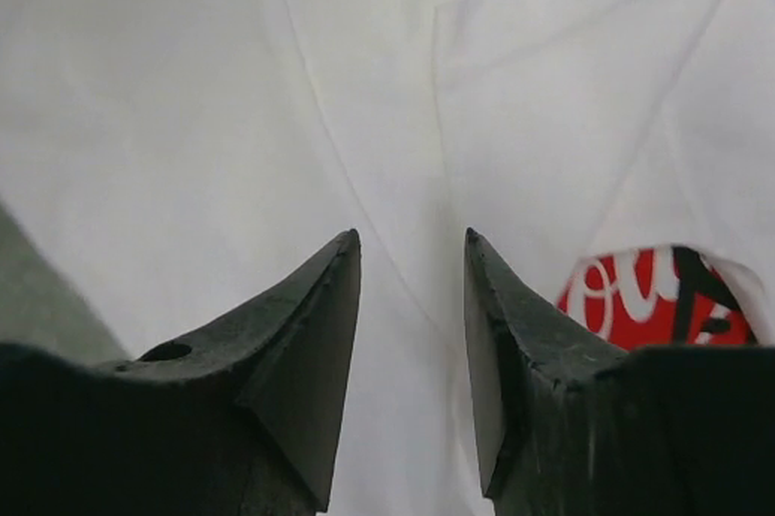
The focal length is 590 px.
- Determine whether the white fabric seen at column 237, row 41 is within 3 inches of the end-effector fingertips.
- no
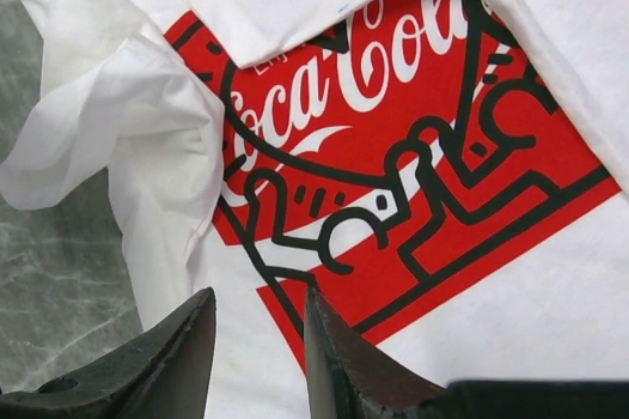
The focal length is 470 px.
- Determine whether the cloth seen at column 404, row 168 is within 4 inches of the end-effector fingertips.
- no
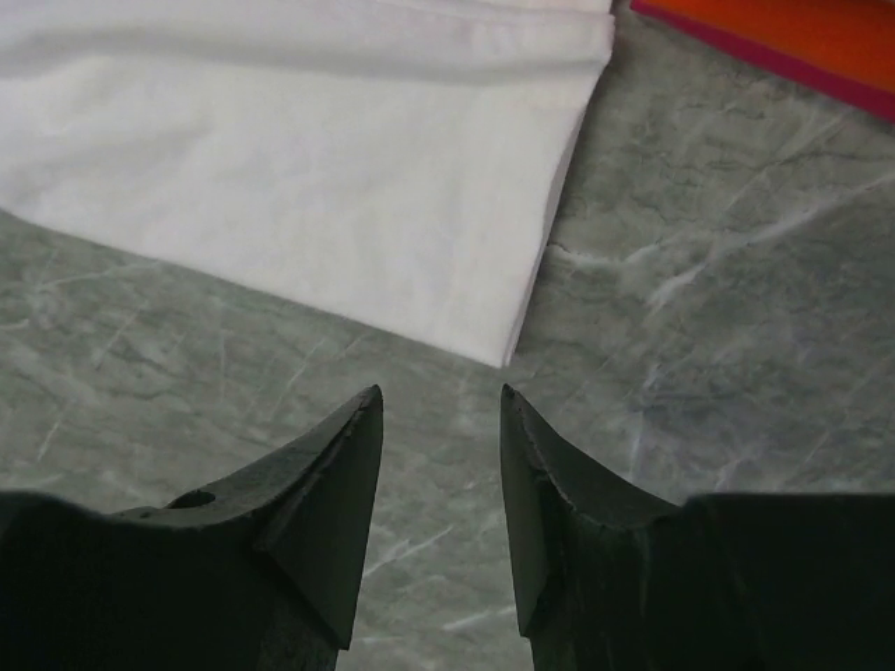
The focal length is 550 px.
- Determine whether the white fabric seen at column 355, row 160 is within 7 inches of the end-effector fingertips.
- yes
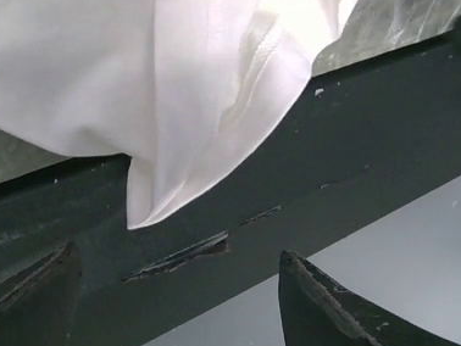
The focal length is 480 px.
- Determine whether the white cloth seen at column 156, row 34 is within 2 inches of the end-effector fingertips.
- no
